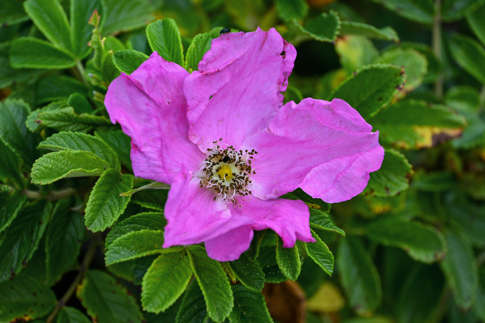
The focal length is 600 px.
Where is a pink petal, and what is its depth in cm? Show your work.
Location: (314, 151)
Edge pixels: (252, 160), (378, 144)
Size in the image = sqrt((378 - 252)^2 + (160 - 144)^2) = 127 px
Real size ≈ 3.7 cm
Distance = focal length * real size / size in the image = 600 * 3.7 / 127 = 17.5 cm
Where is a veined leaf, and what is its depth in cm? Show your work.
Location: (211, 284)
Edge pixels: (195, 245), (226, 317)
Size in the image = sqrt((226 - 195)^2 + (317 - 245)^2) = 78 px
Real size ≈ 2.2 cm
Distance = focal length * real size / size in the image = 600 * 2.2 / 78 = 16.9 cm
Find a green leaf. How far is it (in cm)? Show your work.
Location: (416, 124)
Edge pixels: (371, 124), (464, 124)
Size in the image = 464 - 371 = 93 px
Real size ≈ 3.5 cm
Distance = focal length * real size / size in the image = 600 * 3.5 / 93 = 22.6 cm
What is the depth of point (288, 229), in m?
0.159
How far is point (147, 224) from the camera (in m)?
0.170
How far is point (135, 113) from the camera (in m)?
0.166
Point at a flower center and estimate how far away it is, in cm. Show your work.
Location: (227, 172)
Edge pixels: (226, 202), (229, 145)
Size in the image = sqrt((229 - 226)^2 + (202 - 145)^2) = 57 px
Real size ≈ 1.8 cm
Distance = focal length * real size / size in the image = 600 * 1.8 / 57 = 18.9 cm
